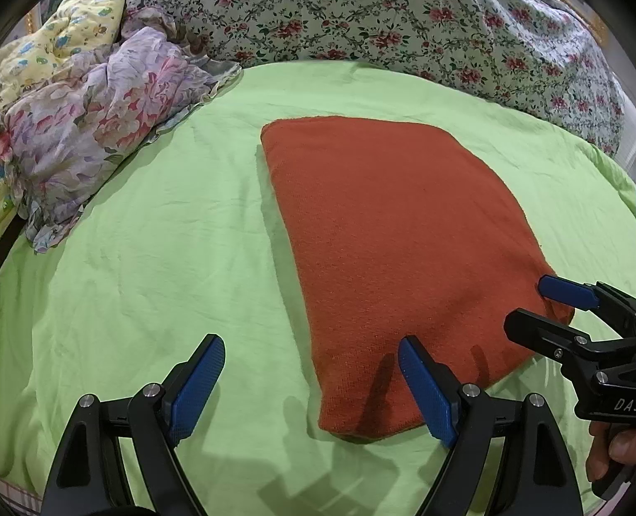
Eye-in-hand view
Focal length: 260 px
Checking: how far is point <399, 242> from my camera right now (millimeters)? The camera is 172 mm from point <399, 242>.
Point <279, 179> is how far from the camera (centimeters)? Roughly 20.9 cm from the viewpoint.
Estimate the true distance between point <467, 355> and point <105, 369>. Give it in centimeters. Roughly 28.1 cm.
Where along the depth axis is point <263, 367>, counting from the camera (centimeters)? The camera is 16.3 cm from point <263, 367>.
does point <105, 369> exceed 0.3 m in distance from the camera No
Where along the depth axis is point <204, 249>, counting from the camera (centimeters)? 21.3 cm.
